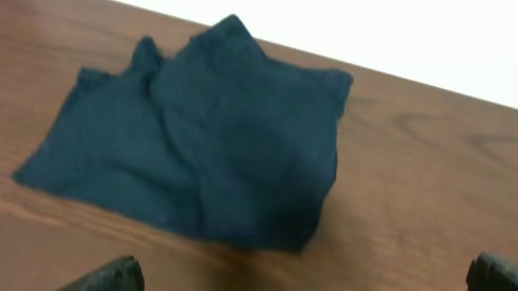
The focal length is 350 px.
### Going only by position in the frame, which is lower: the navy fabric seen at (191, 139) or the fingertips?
the fingertips

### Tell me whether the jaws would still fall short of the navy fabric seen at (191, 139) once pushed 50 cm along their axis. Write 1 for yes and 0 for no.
0

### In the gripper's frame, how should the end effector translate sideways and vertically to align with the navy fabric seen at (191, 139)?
11.5 cm left, 6.9 cm down

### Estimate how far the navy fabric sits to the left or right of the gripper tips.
11.5 cm left

